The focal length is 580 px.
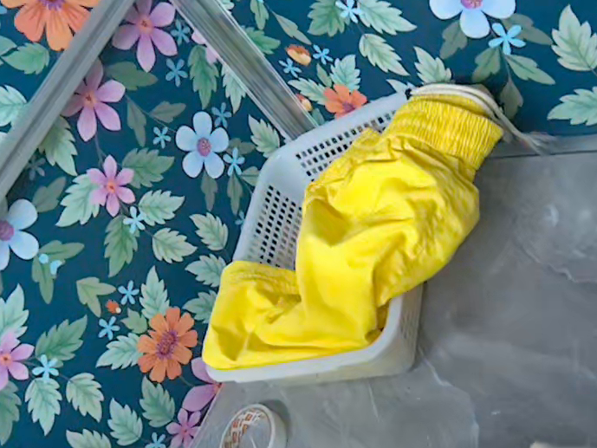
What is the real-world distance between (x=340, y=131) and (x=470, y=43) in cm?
19.1

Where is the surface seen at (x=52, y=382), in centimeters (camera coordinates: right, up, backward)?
(-32.3, -19.7, -72.8)

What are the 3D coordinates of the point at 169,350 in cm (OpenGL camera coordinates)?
(-19.1, -17.9, -84.3)

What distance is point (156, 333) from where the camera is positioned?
827 mm

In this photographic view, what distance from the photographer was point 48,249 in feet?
2.379

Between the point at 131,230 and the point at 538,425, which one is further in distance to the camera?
the point at 131,230

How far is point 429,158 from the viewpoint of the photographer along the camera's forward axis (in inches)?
24.00

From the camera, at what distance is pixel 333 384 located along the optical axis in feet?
2.250

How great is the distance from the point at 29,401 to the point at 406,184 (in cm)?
52.9

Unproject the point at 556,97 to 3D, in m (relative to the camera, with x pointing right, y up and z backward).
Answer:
(0.281, 0.124, -0.683)

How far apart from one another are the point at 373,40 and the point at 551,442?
476 millimetres

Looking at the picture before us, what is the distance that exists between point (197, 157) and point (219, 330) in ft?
0.921

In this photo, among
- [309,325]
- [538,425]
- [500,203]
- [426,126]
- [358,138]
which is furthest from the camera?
[358,138]

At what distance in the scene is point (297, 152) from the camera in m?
0.852

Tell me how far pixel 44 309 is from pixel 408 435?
1.547 feet

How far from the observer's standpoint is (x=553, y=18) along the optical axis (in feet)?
2.009

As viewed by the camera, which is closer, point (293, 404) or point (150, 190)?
point (293, 404)

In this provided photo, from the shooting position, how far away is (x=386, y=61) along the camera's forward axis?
76.8cm

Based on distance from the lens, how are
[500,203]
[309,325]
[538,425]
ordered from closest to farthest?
[538,425]
[309,325]
[500,203]

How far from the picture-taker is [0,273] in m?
0.688

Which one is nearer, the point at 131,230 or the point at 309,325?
the point at 309,325

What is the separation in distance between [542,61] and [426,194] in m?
0.202

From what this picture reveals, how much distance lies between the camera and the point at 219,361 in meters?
0.660
